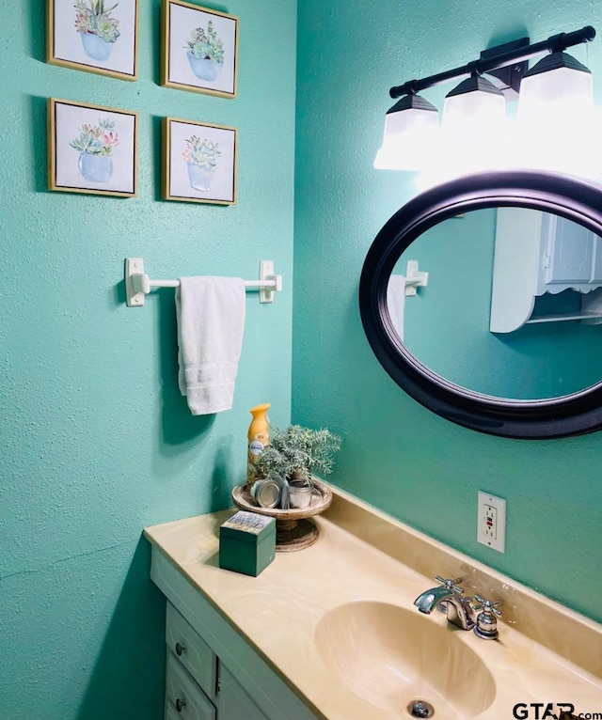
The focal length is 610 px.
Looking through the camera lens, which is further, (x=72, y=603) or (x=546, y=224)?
(x=72, y=603)

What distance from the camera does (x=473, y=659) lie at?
1.16 m

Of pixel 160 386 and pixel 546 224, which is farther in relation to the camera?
pixel 160 386

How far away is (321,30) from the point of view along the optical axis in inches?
65.9

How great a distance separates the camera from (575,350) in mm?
1107

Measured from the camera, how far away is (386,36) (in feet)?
4.84

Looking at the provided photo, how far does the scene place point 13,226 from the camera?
140cm

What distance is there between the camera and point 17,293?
4.64 feet

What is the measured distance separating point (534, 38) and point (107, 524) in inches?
57.7

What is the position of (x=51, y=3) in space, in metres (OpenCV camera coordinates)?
(-0.55, -0.79, 1.35)

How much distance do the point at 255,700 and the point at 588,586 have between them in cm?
68

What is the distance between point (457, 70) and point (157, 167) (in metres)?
0.77

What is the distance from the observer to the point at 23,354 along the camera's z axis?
1436 mm

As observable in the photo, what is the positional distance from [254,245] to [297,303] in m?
0.21

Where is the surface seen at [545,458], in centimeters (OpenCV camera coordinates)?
(47, 19, 118)

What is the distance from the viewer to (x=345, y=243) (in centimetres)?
165

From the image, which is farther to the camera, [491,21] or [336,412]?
[336,412]

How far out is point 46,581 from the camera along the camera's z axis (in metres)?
1.52

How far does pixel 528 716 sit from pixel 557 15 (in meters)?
1.22

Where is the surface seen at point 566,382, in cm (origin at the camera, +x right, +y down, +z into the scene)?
(49, 4, 112)

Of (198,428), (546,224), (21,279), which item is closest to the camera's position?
(546,224)

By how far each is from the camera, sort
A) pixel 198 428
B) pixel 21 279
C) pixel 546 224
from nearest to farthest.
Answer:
pixel 546 224 → pixel 21 279 → pixel 198 428

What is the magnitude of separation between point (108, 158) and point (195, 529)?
976mm
